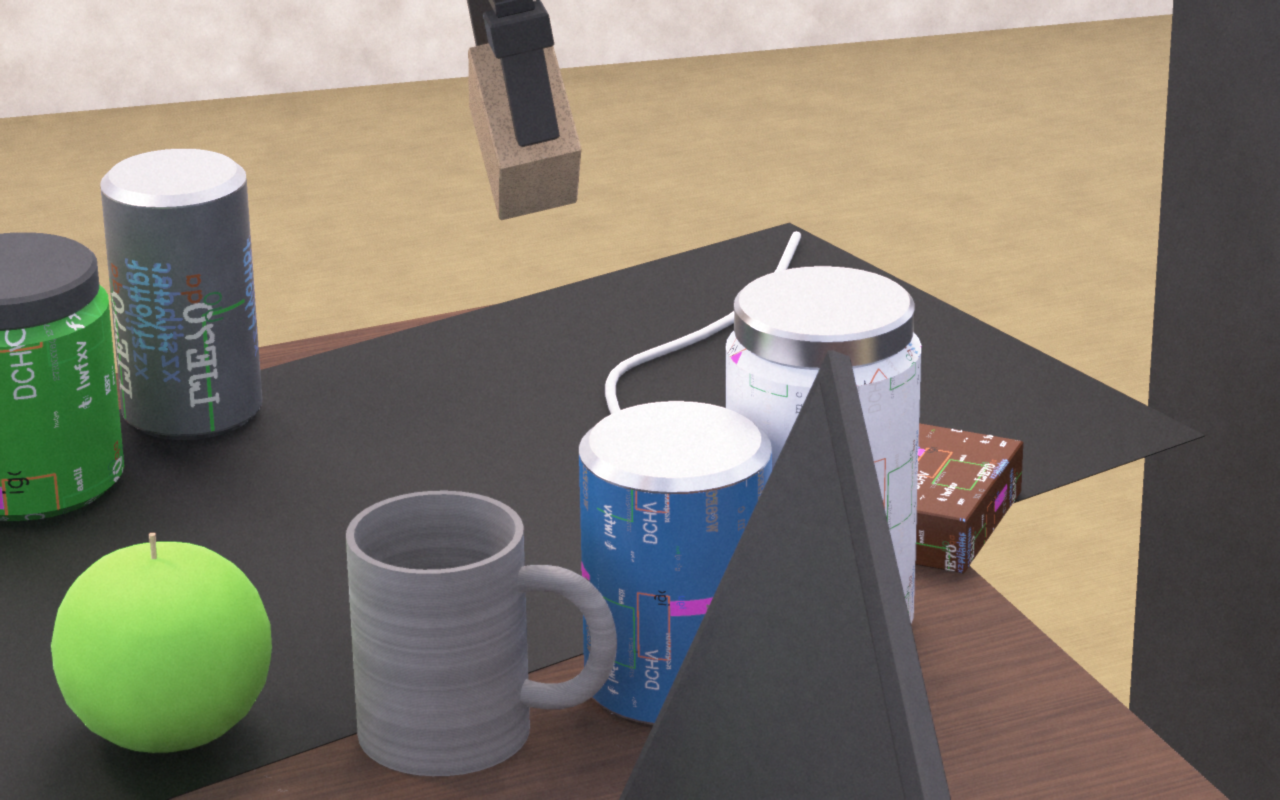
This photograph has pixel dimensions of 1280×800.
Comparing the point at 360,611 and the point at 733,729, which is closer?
the point at 733,729

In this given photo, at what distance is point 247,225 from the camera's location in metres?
1.441

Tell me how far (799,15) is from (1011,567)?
5.007 feet

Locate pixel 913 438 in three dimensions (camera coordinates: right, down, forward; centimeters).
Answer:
(10.8, 1.5, 124.4)

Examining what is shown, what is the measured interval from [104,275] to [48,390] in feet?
7.748

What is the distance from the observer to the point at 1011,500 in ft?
4.550

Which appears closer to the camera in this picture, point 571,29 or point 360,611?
point 360,611

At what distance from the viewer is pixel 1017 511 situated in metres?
3.121

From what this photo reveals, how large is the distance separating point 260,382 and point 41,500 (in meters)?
0.140

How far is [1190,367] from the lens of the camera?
1760 mm

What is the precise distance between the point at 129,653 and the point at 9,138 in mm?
3033

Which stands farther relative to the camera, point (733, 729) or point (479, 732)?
point (479, 732)

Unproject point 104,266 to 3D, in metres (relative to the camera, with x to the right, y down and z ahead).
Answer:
(-0.631, -0.157, 3.714)

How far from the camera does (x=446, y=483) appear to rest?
1.417 metres

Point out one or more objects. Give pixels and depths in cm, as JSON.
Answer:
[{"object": "box", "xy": [511, 162], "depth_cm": 123.4}, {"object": "mug", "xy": [454, 632], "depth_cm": 117.0}]

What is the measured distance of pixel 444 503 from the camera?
1.217 metres

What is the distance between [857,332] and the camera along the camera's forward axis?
120.7 centimetres

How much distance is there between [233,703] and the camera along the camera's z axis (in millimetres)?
1190
